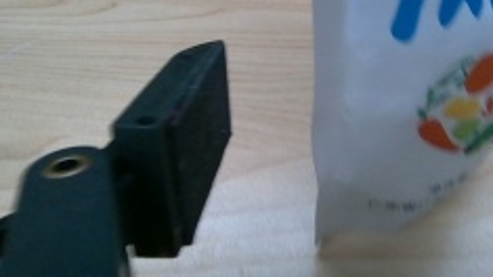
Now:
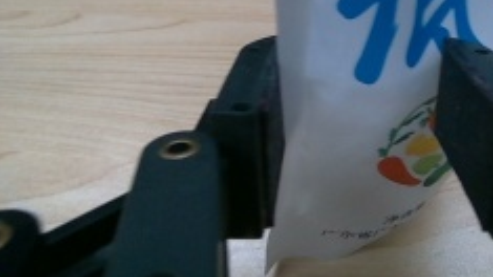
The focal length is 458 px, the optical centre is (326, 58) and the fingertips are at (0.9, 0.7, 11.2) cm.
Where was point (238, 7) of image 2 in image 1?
out of view
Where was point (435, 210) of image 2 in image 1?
[479, 187]
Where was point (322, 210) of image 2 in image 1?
[366, 179]
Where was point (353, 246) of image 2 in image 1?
[399, 219]
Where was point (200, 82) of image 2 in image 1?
[244, 70]
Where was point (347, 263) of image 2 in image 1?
[393, 238]
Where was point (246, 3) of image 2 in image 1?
out of view
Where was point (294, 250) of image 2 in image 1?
[340, 223]
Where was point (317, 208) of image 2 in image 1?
[362, 177]
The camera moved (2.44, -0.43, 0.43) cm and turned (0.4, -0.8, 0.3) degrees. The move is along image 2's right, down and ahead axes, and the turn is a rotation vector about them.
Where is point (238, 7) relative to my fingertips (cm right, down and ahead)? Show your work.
Match in image 1: out of view, so can't triangulate
Depth ~ 27.5 cm
Right of the camera = (x - centre x) * depth / focal length = (238 - 326) * 27.5 / 458 = -5.3 cm
Down from the camera = (y - centre y) * depth / focal length = (7 - 58) * 27.5 / 458 = -3.1 cm
Offset = (right, down, depth) - fingertips = (-5.3, -3.1, 27.5) - (0.9, 0.7, 11.2) = (-6.2, -3.8, 16.3) cm
Between the fingers? no
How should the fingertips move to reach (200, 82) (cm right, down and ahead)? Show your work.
Match in image 1: (244, 70)
Lens distortion: small
Without the rotation = (244, 70) rotated by (-0.4, 0.8, -0.3) degrees = (251, 74)
Disparity in x = 251 - 200 = 51 px
Pixels from centre = 251 - 326 = -75 px
Depth = (focal length * move right - pixels from centre * move ahead) / disparity = (458 * 2.44 - (-75) * 0.43) / 51 = (1117.52 - (-32.25)) / 51 = 1149.77 / 51 = 22.5 cm
Right of the camera = (x - centre x) * depth / focal length = (200 - 326) * 22.5 / 458 = -6.2 cm
Down from the camera = (y - centre y) * depth / focal length = (82 - 58) * 22.5 / 458 = 1.2 cm
Offset = (right, down, depth) - fingertips = (-6.2, 1.2, 22.5) - (0.9, 0.7, 11.2) = (-7.1, 0.5, 11.3) cm
Between the fingers? no
